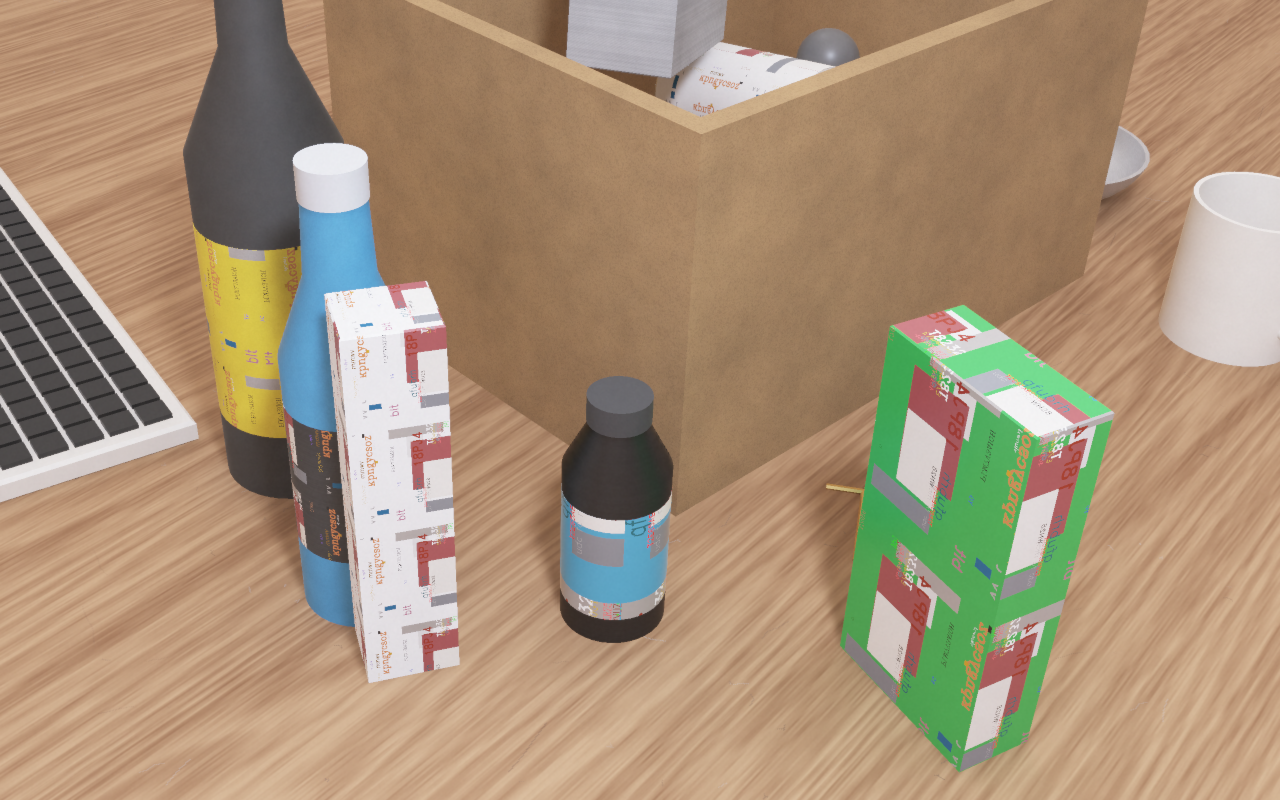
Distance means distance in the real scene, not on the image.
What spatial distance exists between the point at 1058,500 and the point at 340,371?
286 millimetres

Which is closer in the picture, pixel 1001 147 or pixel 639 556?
pixel 639 556

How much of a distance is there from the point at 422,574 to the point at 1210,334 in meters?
0.546

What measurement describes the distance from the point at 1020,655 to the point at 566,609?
215 mm

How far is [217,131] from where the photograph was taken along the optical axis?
2.259 feet

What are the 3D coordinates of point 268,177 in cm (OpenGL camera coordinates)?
(-17.2, 10.3, -69.1)

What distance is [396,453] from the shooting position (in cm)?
61.9

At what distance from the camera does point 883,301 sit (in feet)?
2.795

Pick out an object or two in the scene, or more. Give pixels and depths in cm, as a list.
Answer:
- box (396, 475): 62.5 cm

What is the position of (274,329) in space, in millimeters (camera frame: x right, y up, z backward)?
(-180, 35, -735)

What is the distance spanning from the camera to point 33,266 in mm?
952

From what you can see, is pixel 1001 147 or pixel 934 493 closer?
pixel 934 493

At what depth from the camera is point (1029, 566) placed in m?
0.596

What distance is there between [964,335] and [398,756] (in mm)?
302

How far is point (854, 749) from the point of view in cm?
66.4

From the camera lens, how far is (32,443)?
79.8cm

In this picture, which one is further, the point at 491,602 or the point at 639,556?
the point at 491,602

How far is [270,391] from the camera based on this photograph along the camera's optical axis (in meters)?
0.756
